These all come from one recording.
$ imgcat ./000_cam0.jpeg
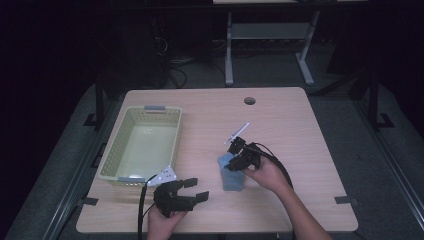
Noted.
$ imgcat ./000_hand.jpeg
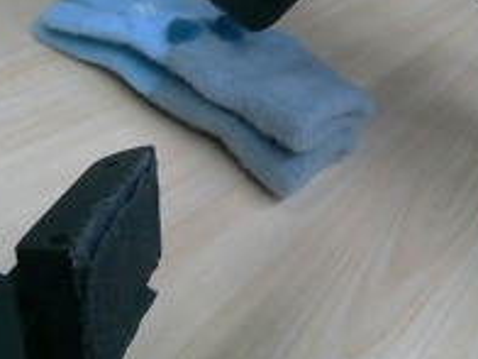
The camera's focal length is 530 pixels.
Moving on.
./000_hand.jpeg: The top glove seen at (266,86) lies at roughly 191 millimetres from the camera.
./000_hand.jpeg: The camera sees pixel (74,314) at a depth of 70 millimetres.
